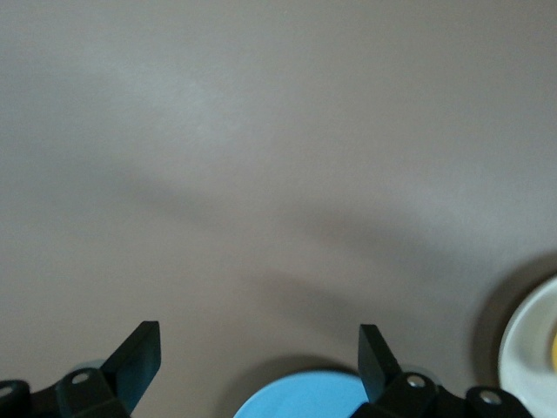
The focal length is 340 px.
The beige plate at pixel [527, 348] has a depth from the camera of 0.324 m.
distance from the beige plate at pixel [527, 348] to the spot at pixel [414, 181] is roughly 0.197 m
Measured from the camera, the spot at pixel [107, 81] is 0.314 m away.
The depth of the spot at pixel [414, 181] is 0.316 m.
The distance between the camera and the spot at pixel [312, 401] comes out to 0.342 m.
Measured point to point, the spot at pixel [107, 81] and the spot at pixel [523, 146] are 0.391 m apart.
Relative to the camera, the spot at pixel [523, 146] sits at a depth of 0.308 m.
From the lens, the spot at pixel [412, 358] is about 0.339 m away.
